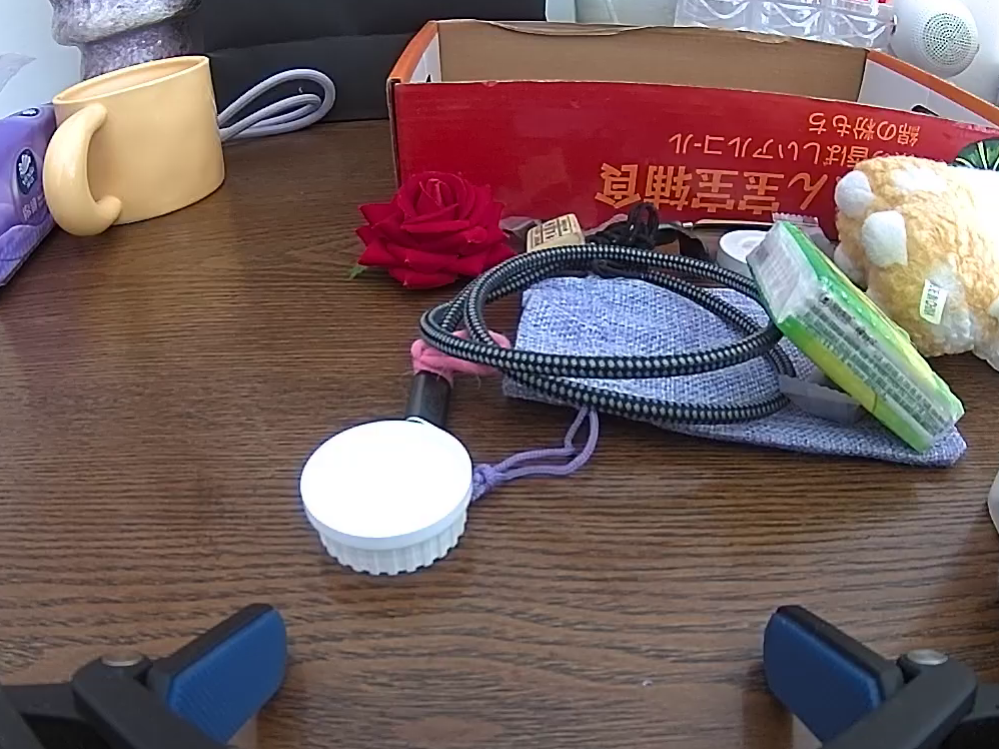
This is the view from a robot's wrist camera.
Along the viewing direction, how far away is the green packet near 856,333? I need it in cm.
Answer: I'd estimate 18.2 centimeters.
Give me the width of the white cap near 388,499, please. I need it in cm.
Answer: Around 4.0 centimeters, I'd say.
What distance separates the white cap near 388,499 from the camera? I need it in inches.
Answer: About 6.7 inches.
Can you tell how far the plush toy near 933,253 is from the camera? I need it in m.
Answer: 0.215 meters, roughly.
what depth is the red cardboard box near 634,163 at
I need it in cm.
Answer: It's 30.7 centimeters away.
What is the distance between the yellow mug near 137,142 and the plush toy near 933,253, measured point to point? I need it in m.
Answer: 0.374 meters
